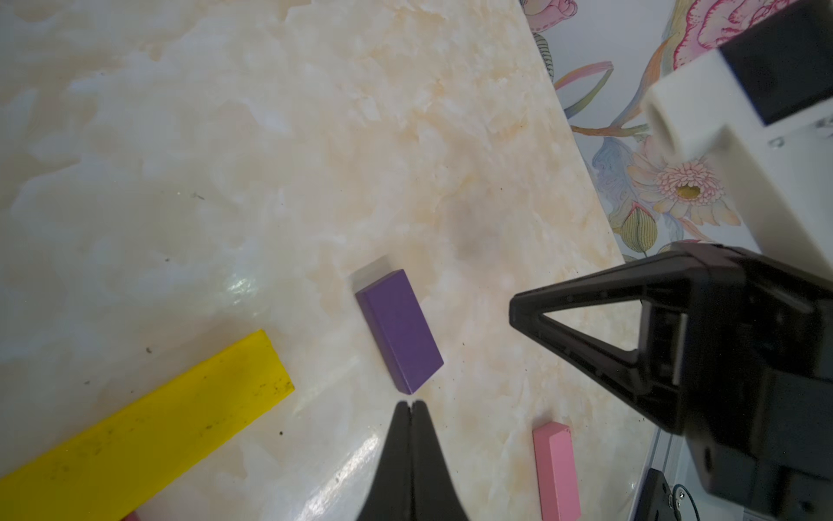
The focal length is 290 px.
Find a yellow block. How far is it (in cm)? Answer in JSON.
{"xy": [100, 474], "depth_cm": 9.4}
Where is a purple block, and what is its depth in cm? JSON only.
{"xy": [395, 317], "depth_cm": 16.3}
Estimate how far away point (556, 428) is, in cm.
23.2
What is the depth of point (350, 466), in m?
0.150
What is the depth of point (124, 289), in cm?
11.6
